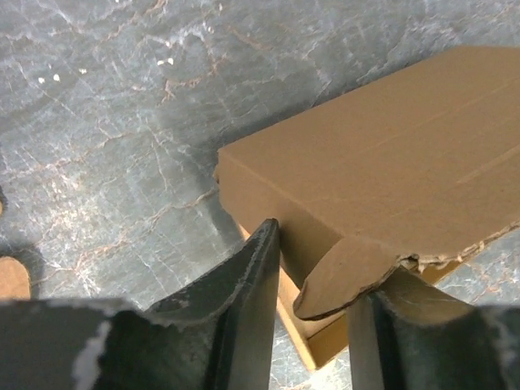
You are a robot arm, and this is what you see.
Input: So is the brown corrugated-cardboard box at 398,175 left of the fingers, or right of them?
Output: Right.
